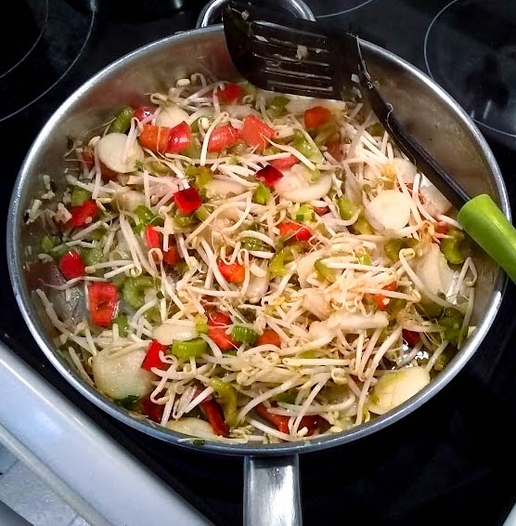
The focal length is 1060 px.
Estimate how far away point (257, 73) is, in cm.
63.8
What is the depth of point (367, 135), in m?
0.650
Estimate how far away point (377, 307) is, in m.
0.593
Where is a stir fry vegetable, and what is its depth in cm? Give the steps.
Location: (250, 263)
Edges: (27, 218), (469, 308)
Apparent span = √((469 - 27)² + (308 - 218)²) = 451 px
Actual span ≈ 26.0 cm
Distance from the camera = focal length × actual span / apparent span = 1060 × 26.0 / 451 = 61.1 cm
